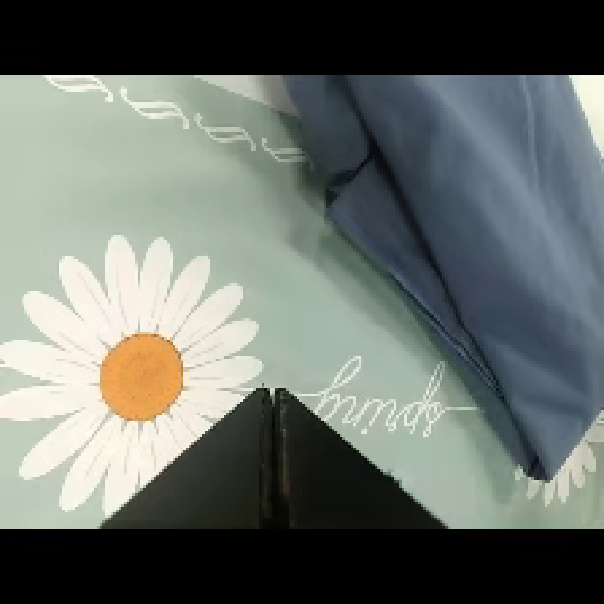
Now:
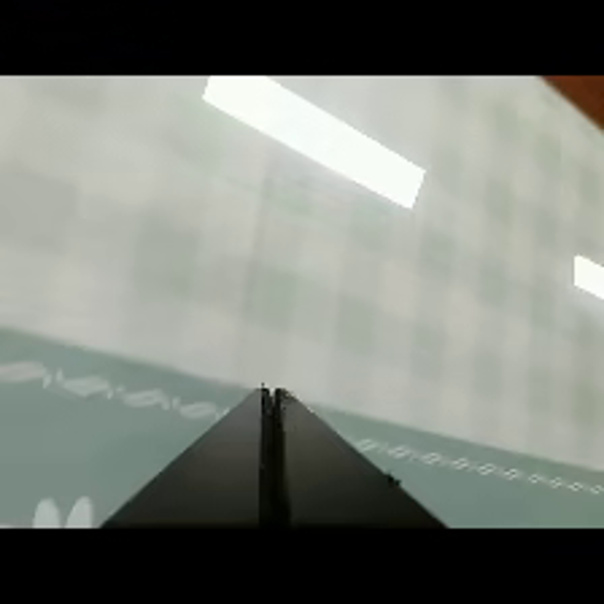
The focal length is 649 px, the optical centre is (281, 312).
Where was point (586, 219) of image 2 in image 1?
out of view
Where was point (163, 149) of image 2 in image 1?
out of view
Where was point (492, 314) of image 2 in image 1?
out of view
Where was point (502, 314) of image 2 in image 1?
out of view
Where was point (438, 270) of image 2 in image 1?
out of view
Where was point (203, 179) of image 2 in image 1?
out of view
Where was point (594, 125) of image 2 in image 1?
out of view
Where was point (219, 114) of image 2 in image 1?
out of view
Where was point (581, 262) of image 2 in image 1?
out of view
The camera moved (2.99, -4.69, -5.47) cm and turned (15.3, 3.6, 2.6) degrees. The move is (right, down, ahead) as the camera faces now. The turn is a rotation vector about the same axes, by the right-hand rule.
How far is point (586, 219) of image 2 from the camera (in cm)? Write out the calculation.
In image 1: out of view, so can't triangulate
Depth by eye ≈ 68.7 cm
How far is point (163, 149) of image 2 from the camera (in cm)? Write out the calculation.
In image 1: out of view, so can't triangulate
Depth by eye ≈ 38.3 cm
